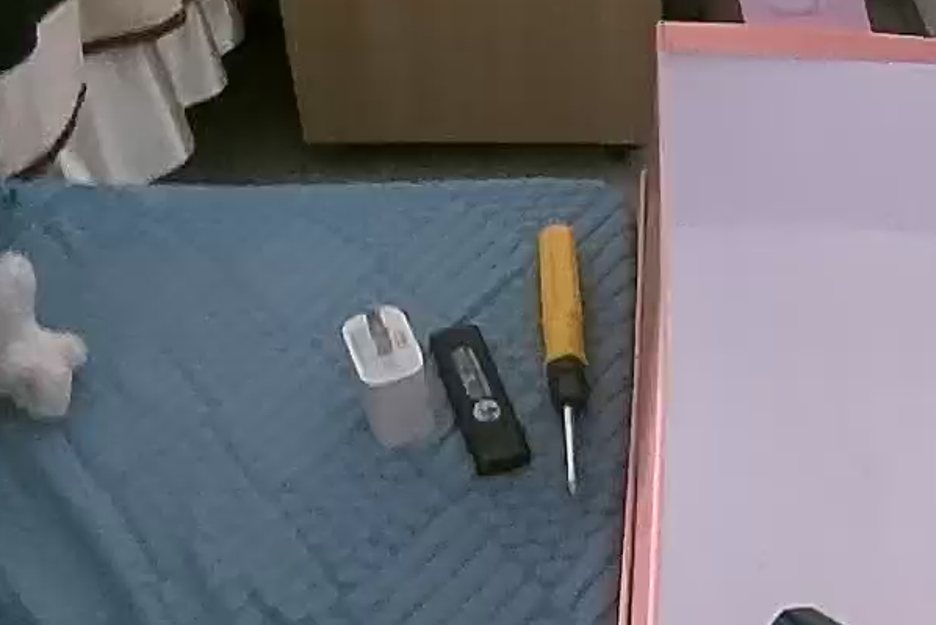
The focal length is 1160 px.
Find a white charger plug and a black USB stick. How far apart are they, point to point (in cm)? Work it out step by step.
White charger plug: pixel (393, 378), depth ≈ 48.0 cm
Black USB stick: pixel (478, 403), depth ≈ 50.6 cm
Gap across the image ≈ 3.9 cm
Depth gap = 50.6 − 48.0 = 2.6 cm
Distance = √(gap across the image² + depth gap²) = √(3.9² + 2.6²) = 4.7 cm
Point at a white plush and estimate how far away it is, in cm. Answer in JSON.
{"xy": [21, 356], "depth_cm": 52.1}
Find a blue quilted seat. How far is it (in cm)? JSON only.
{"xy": [249, 599], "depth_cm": 45.8}
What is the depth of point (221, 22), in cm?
117.0
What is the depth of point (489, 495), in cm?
48.1
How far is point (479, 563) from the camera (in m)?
0.46
